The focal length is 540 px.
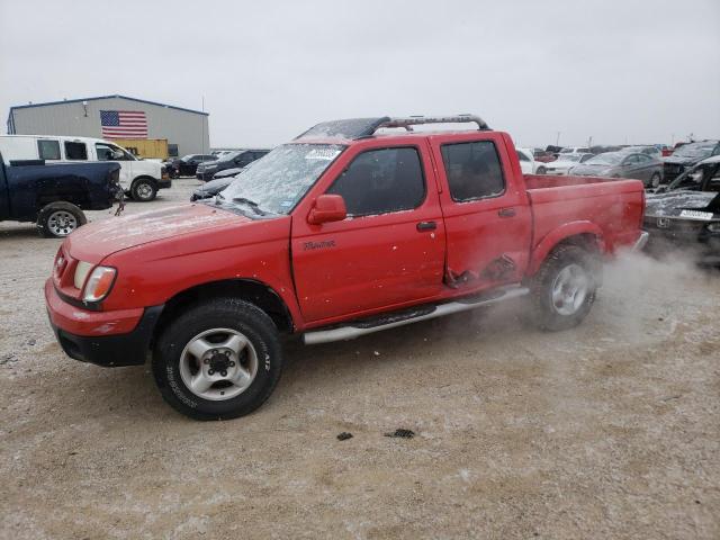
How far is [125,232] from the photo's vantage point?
364 cm

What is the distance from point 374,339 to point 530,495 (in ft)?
7.74

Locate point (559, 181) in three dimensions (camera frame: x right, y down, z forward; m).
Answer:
(2.20, -0.97, 5.90)

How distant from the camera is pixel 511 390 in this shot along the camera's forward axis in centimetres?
393

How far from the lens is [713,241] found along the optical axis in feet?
22.4

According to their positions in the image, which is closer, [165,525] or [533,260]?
[165,525]

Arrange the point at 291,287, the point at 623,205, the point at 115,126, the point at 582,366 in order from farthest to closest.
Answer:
the point at 115,126
the point at 623,205
the point at 582,366
the point at 291,287

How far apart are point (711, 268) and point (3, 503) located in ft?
26.3

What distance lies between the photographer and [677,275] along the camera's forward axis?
7.17 metres

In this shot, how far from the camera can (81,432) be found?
342cm

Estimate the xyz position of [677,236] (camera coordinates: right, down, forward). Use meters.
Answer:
(4.18, -0.44, 7.07)

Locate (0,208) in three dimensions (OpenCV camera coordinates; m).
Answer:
(-6.25, -1.07, 9.33)

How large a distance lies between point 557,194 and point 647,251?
11.6ft

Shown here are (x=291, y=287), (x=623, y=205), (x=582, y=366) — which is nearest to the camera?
(x=291, y=287)

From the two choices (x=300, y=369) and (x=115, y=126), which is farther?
(x=115, y=126)

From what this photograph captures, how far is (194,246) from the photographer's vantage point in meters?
3.34

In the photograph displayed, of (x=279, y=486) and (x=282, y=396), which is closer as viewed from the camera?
(x=279, y=486)

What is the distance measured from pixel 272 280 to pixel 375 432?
1.19 meters

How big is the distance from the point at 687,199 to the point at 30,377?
319 inches

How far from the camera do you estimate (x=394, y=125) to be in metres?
4.36

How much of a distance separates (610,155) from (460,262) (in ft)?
53.6

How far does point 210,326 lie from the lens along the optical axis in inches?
134

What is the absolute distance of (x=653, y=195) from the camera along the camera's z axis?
323 inches
